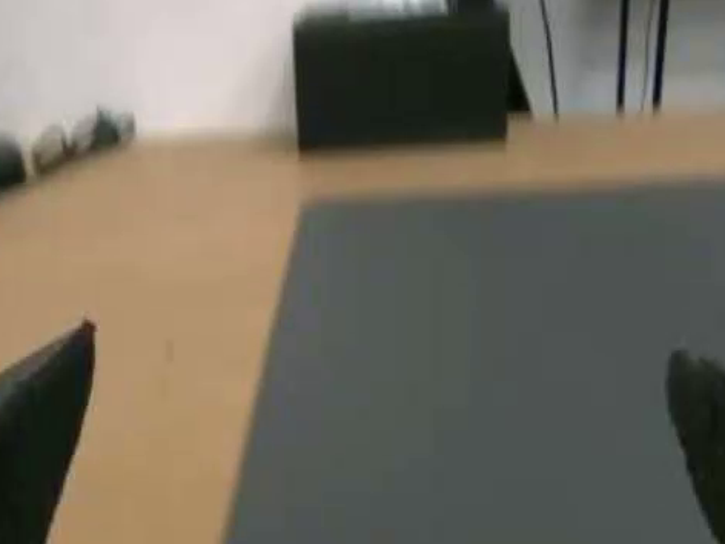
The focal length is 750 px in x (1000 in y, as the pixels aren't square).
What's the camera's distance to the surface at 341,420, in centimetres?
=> 32.2
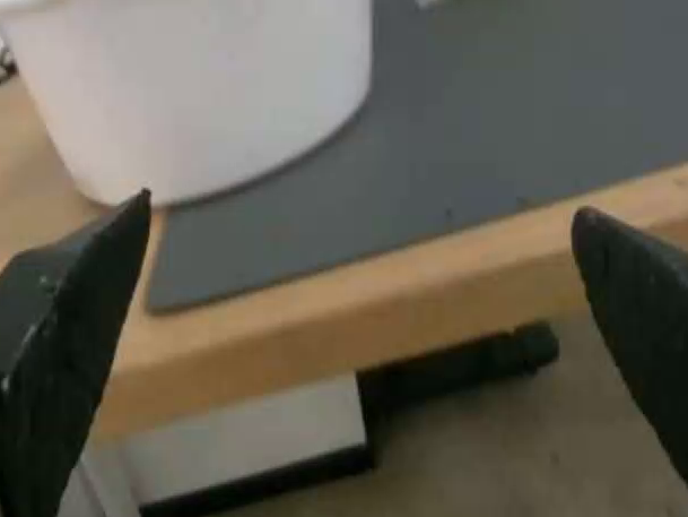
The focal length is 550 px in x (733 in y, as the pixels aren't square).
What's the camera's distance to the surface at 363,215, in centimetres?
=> 23.5
